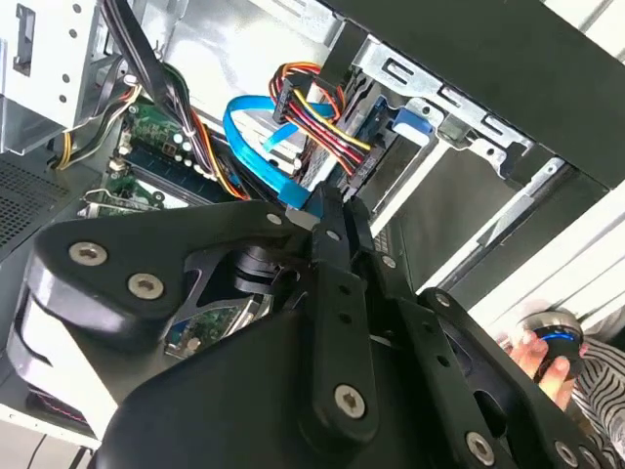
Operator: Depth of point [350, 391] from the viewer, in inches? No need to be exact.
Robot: 3 in
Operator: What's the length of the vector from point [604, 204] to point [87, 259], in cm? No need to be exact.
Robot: 42 cm
